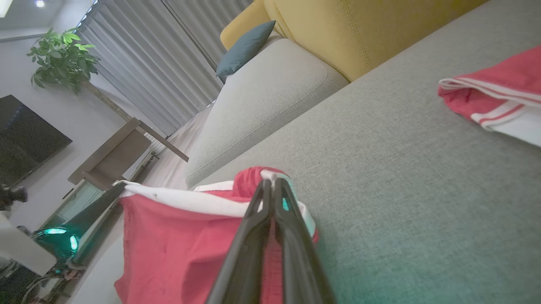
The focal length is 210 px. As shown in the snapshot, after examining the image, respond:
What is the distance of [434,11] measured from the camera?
0.352m

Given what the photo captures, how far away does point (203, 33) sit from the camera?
3.142 m

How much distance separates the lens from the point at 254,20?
2.319 metres

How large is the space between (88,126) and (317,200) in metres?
3.655

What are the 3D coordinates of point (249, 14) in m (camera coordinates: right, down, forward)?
(-0.239, -1.730, 2.304)

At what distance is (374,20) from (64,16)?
449.7 cm

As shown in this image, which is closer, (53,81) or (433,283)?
(433,283)

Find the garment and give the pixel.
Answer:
[177,245]

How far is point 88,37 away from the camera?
3.055 metres

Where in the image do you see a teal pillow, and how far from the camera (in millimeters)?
(245,47), 1477 millimeters

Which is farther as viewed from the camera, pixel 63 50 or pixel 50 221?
pixel 63 50

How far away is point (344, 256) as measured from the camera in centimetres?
14.1

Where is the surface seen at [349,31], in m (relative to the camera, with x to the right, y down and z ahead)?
(0.153, -0.267, 0.400)

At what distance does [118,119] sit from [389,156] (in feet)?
13.162

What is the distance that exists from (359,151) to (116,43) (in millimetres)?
4322

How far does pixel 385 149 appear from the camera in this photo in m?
0.179

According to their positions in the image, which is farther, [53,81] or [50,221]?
[53,81]

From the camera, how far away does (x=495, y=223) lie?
0.345 ft

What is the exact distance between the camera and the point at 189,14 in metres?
2.994
